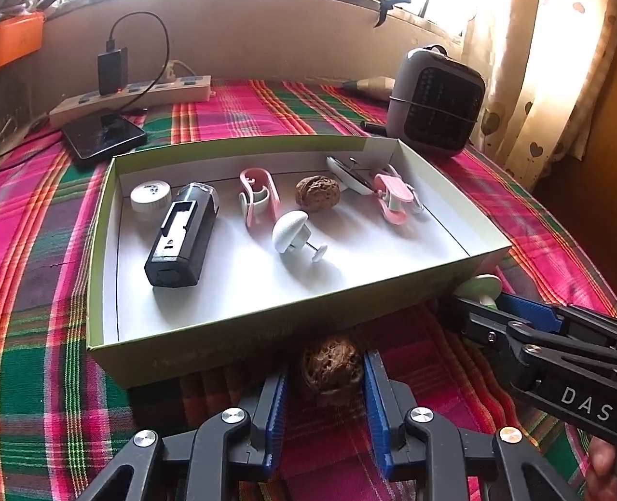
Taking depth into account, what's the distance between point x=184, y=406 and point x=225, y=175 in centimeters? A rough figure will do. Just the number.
16

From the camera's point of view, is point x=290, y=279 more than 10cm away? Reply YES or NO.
YES.

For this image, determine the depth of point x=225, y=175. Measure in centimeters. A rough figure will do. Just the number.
21

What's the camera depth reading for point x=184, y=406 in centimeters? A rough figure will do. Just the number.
10

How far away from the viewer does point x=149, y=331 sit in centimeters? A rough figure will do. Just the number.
12

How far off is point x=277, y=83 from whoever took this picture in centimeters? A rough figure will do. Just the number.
49

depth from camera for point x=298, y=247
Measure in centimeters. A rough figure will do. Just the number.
17

